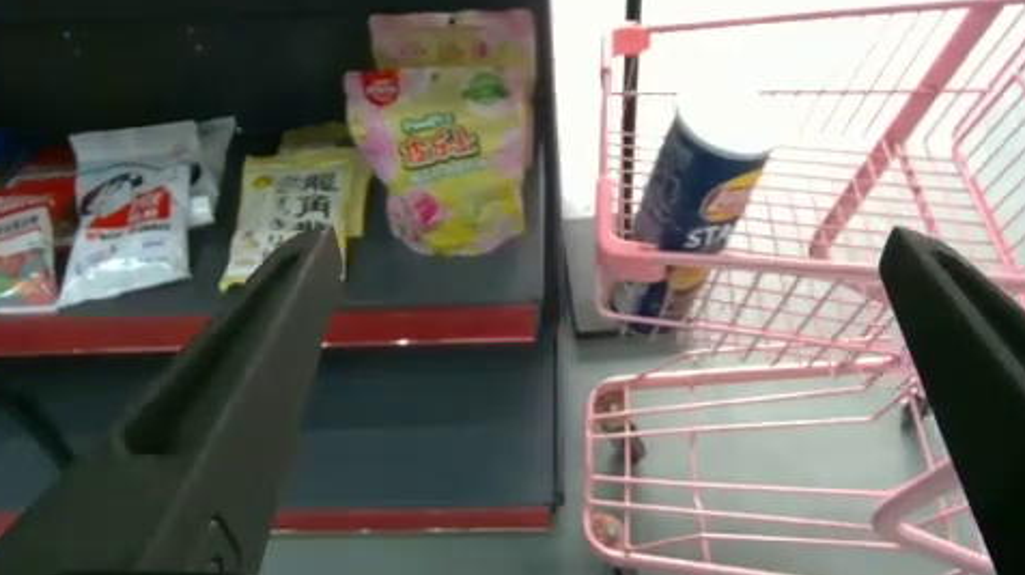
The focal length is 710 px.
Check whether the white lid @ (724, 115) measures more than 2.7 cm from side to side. yes
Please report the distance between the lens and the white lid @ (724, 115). 0.425 m
